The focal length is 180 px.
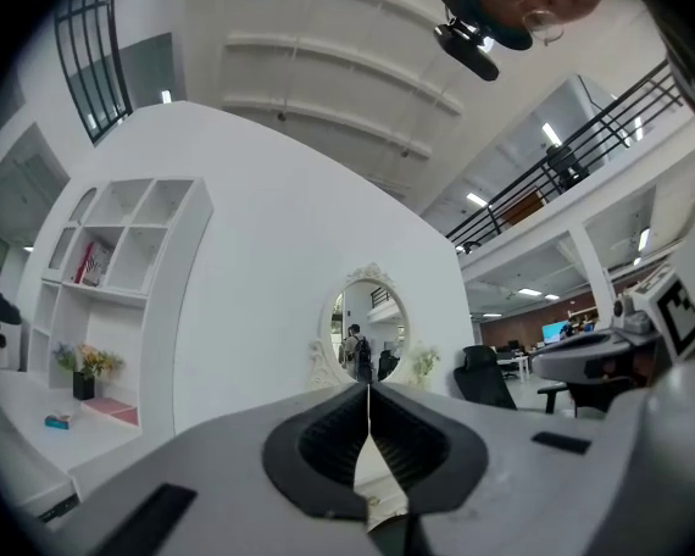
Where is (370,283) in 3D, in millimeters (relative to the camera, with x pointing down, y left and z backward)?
(32, -135, -1088)

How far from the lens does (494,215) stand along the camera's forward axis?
2.968 meters

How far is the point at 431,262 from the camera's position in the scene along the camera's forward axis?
133.5 cm

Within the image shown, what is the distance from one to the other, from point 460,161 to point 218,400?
591.4cm

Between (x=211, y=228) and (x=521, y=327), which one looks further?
(x=521, y=327)

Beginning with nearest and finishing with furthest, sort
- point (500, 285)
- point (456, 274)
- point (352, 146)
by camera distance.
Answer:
point (456, 274)
point (500, 285)
point (352, 146)

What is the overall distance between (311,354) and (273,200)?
38.51 inches

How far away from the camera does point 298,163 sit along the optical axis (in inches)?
53.03

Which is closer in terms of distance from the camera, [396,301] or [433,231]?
[396,301]

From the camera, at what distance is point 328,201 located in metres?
1.261

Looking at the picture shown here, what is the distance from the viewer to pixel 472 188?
4420 mm

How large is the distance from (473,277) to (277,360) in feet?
12.890

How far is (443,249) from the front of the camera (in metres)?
1.464

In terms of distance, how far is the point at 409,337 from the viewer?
3.207 ft

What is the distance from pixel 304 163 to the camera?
1.365 m

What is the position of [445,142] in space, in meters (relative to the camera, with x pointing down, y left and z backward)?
(-3.971, -2.707, -4.169)

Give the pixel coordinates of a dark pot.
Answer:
(83,387)

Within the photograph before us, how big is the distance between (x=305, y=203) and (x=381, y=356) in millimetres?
1085
